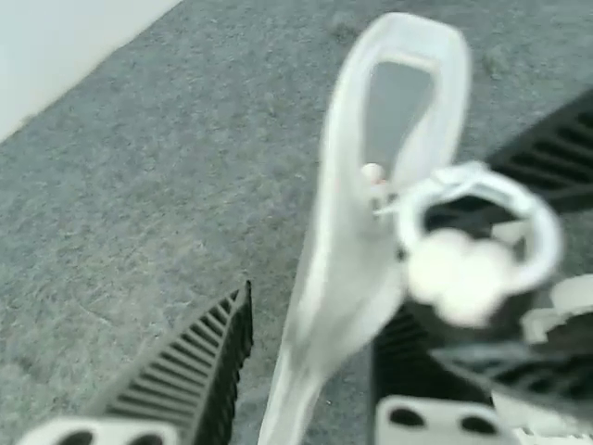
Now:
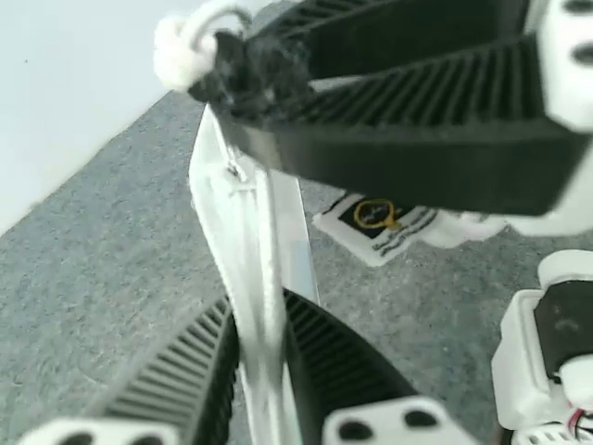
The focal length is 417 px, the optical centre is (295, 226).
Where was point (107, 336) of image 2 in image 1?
[104, 270]
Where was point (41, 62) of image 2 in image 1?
out of view
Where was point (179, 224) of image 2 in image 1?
[183, 158]
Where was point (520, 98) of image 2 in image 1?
on the gripper
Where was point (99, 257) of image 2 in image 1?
[98, 184]
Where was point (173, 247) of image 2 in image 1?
[177, 183]
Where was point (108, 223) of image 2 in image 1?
[108, 148]
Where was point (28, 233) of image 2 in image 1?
[22, 149]
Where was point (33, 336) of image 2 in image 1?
[29, 261]
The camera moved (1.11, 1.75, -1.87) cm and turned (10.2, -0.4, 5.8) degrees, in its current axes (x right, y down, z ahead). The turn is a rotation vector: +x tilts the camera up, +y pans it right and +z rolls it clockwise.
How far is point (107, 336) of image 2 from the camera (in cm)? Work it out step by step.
Same point in image 1: (104, 270)
Lens distortion: small
Corrected for the turn = (104, 270) rotated by (-10.2, 0.4, -5.8) degrees = (109, 367)
Parallax in y = 367 - 336 = 31 px
Pixels from centre = 367 - 226 = 141 px
Depth = (focal length × move down - pixels from centre × move ahead) / parallax = (417 × 1.75 - 141 × (-1.87)) / 31 = (729.75 - (-263.67)) / 31 = 993.42 / 31 = 32.0 cm
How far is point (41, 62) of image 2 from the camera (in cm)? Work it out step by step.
Same point in image 1: out of view, so can't triangulate
Depth ≈ 41.4 cm
